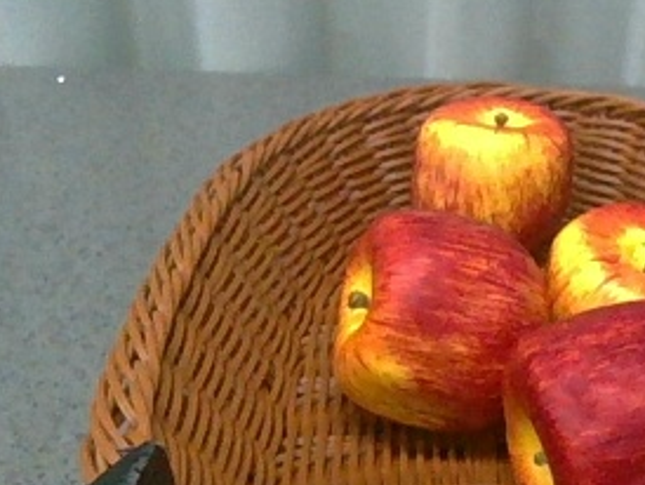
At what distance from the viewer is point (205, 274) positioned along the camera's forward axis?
1.086 feet

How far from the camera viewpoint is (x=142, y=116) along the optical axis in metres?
0.62

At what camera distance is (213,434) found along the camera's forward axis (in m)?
0.28

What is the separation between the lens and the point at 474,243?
28.9cm

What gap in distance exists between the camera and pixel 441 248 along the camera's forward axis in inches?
11.26

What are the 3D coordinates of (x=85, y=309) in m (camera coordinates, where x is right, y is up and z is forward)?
(-0.099, -0.029, 0.418)

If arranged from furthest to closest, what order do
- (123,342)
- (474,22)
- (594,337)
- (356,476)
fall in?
(474,22), (356,476), (123,342), (594,337)

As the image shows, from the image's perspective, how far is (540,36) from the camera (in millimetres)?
678

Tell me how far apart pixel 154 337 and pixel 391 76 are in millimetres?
452

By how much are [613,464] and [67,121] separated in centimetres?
46.8

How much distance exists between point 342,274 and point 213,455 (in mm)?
151

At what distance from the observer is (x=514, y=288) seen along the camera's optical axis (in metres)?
0.28

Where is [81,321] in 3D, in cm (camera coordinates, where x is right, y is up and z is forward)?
(-9.9, -3.3, 40.9)

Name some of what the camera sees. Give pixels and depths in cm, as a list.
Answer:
- wicker basket (187, 392): 28.0 cm

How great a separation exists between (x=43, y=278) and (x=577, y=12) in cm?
41.7

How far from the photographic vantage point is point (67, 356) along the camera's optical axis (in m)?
0.39

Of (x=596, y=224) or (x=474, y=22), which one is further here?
(x=474, y=22)

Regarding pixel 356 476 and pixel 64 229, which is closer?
pixel 356 476
